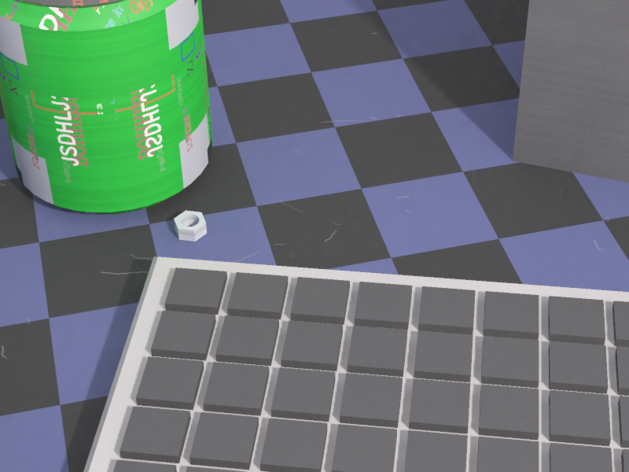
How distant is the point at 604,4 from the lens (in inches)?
16.59

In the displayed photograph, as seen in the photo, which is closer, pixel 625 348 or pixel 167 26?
pixel 625 348

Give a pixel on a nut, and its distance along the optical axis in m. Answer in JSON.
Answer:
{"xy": [188, 221], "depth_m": 0.447}

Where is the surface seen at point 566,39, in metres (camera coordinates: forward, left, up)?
(0.434, -0.083, 0.064)

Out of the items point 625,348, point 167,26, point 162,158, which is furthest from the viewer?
point 162,158

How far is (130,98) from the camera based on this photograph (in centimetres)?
41.8

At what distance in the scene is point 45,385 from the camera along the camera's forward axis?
0.394 m

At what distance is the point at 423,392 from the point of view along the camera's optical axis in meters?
0.367

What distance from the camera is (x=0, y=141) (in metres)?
0.486

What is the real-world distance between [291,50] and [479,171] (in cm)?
10.4

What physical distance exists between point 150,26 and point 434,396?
5.63 inches

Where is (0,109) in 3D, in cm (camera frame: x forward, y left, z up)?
(50.1, 11.9, 4.8)

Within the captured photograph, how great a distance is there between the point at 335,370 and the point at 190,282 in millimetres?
56

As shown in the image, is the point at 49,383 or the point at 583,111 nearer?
the point at 49,383

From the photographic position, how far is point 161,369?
37.5 centimetres

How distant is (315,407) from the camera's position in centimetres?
36.3

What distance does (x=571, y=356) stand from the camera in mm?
376

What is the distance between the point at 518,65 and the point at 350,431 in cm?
21.3
